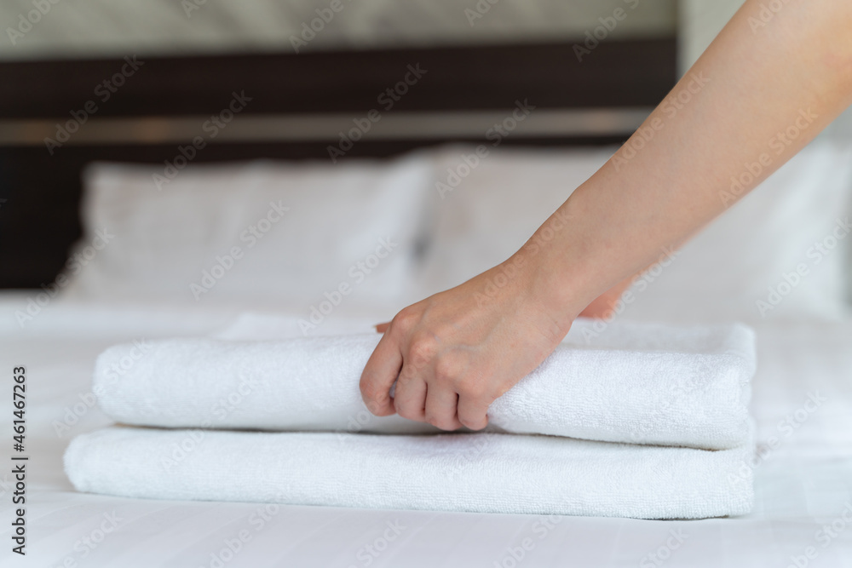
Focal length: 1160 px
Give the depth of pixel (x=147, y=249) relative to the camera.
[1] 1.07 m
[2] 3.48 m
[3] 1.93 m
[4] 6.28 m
[3]
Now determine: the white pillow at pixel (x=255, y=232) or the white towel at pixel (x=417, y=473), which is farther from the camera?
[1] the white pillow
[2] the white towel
[1]
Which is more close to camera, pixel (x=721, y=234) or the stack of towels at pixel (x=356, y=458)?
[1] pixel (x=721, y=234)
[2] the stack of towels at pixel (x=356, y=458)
[2]
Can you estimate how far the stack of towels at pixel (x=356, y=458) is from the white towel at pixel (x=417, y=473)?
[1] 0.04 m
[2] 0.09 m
[1]
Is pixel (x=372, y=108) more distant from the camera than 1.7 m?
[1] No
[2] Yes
[2]
